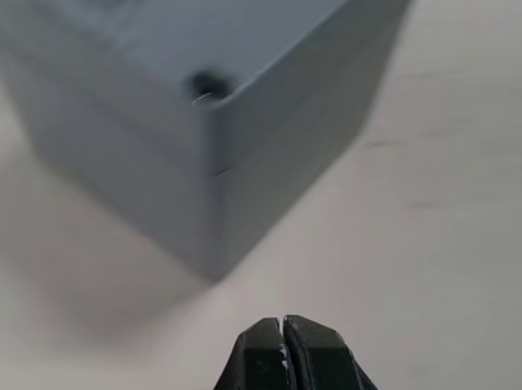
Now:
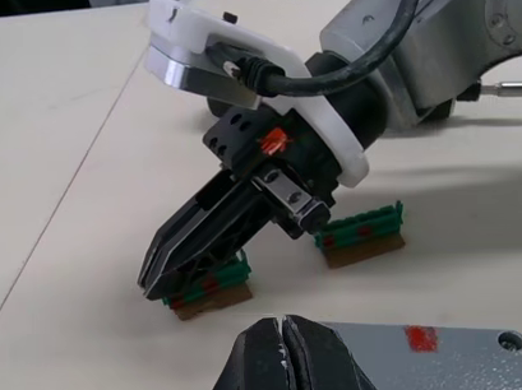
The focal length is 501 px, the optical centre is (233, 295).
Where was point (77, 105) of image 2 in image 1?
out of view
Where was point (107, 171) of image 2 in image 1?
out of view
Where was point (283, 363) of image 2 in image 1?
on the gripper
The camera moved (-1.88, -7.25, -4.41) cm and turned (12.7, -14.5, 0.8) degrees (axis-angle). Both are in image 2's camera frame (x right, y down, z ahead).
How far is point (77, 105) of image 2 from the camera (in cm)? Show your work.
Match in image 1: out of view, so can't triangulate
Depth ≈ 44.6 cm
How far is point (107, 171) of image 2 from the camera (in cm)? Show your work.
Match in image 1: out of view, so can't triangulate
Depth ≈ 37.2 cm
